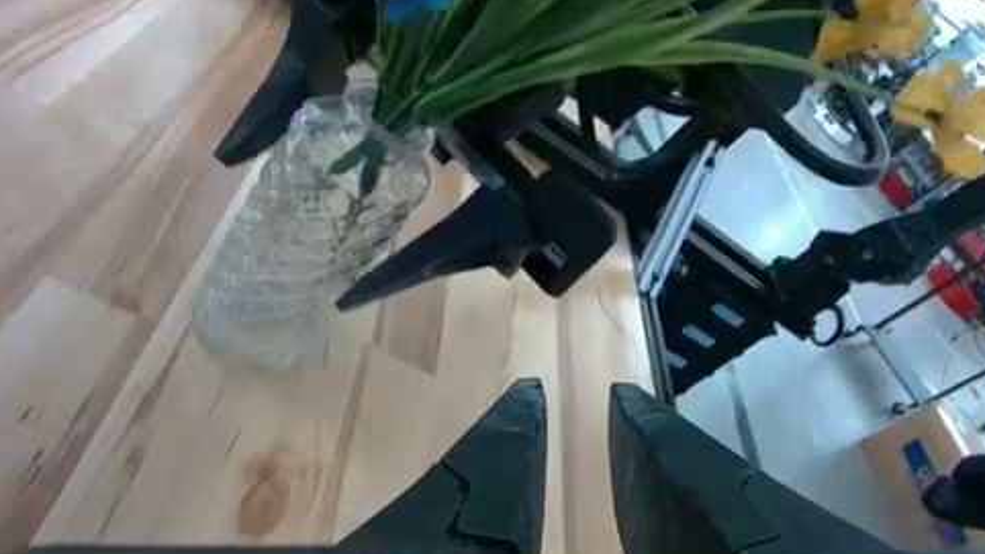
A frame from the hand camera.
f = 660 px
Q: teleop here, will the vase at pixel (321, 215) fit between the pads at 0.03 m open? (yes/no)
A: No.
